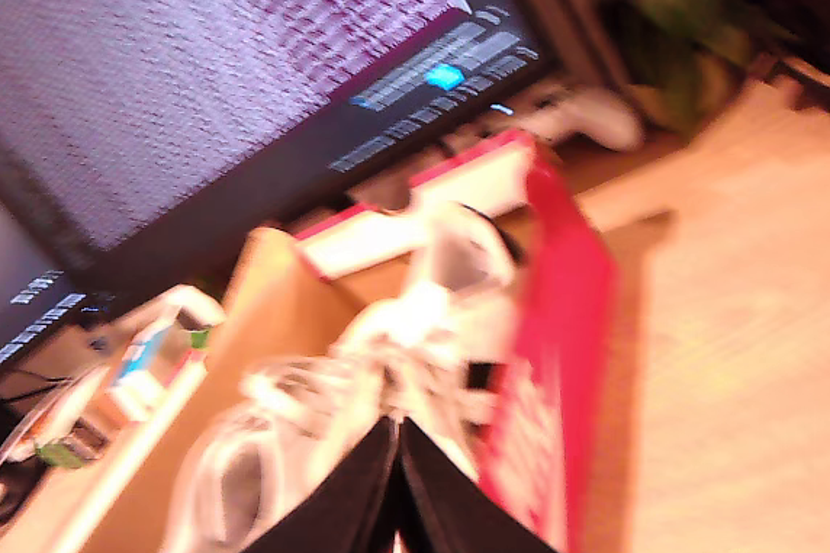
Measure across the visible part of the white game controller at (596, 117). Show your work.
Actual size ≈ 8.8 cm
Edge pixels: (531, 112), (640, 121)
Apparent size = √((640 − 531)² + (121 − 112)²) = 109 px
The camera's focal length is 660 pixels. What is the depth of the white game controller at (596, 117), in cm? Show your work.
Depth = focal length × actual size ÷ apparent size = 660 × 8.8 ÷ 109 = 53.3 cm
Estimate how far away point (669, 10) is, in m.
0.368
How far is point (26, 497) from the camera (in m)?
0.810
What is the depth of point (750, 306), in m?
0.328
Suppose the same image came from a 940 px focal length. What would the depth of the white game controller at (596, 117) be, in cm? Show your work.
Depth = focal length × actual size ÷ apparent size = 940 × 8.8 ÷ 109 = 75.9 cm
